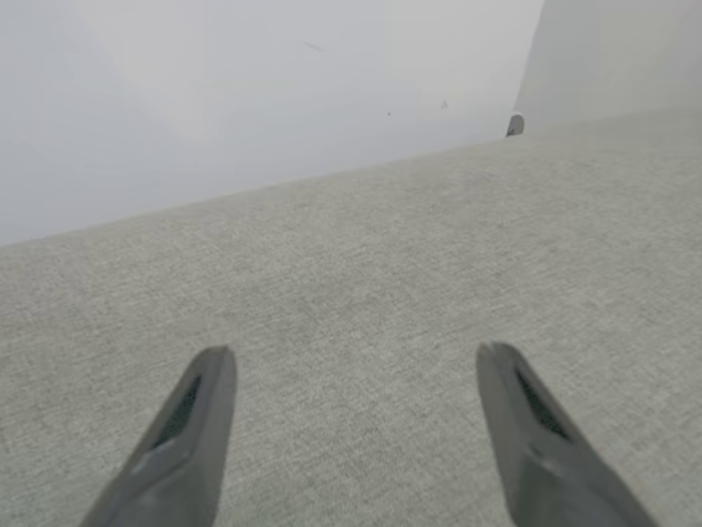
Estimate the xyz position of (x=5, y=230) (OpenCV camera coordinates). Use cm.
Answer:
(-24.0, -2.3, 42.2)

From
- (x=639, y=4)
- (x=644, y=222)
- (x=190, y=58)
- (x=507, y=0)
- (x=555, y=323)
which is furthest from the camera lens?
(x=639, y=4)

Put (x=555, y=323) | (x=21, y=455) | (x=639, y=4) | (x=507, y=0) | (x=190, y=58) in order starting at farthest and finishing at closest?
(x=639, y=4)
(x=507, y=0)
(x=190, y=58)
(x=555, y=323)
(x=21, y=455)

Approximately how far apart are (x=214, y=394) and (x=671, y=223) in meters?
0.291

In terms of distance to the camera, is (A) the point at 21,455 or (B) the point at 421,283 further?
(B) the point at 421,283

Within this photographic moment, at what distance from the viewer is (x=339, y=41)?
0.494 meters

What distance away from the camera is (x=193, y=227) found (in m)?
0.271

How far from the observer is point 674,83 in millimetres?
976

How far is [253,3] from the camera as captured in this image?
0.430 meters

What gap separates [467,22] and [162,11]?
0.289 metres

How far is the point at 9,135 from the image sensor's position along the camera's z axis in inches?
15.23

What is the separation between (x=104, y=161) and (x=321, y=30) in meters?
0.192

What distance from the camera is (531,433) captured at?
0.080 meters

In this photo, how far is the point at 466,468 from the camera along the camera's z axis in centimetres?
17.4

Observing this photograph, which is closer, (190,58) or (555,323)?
(555,323)

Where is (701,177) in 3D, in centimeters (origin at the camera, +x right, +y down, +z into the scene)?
(21.6, -5.3, 37.3)

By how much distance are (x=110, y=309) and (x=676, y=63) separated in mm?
995

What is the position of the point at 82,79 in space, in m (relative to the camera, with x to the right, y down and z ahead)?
(-0.174, -0.118, 0.394)

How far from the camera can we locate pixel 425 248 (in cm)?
26.9

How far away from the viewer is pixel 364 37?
50.7 cm

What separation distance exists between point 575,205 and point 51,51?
1.051 ft

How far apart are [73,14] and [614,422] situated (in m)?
0.365

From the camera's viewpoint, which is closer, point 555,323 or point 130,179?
point 555,323
